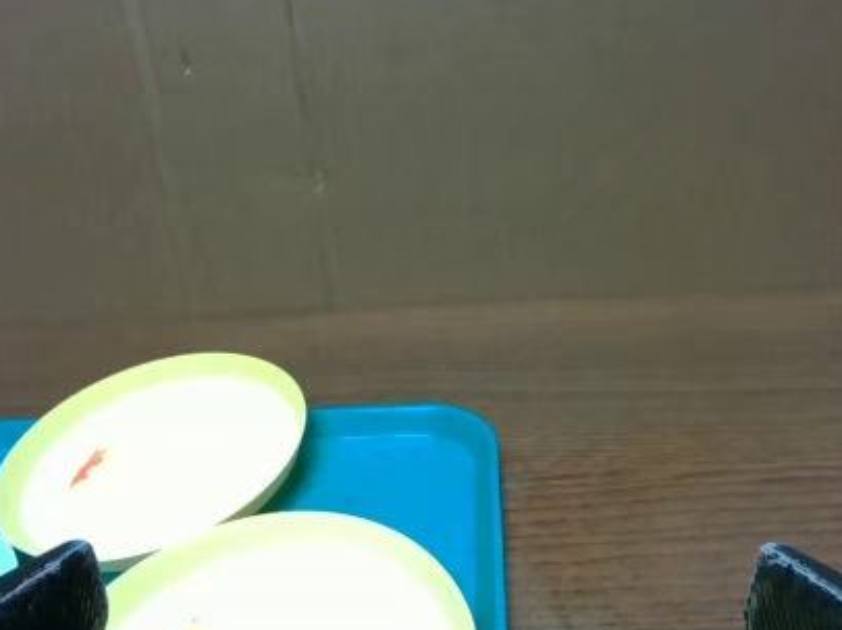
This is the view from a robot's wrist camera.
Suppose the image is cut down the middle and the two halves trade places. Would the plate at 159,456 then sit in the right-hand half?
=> yes
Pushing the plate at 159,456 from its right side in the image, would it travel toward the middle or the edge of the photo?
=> the edge
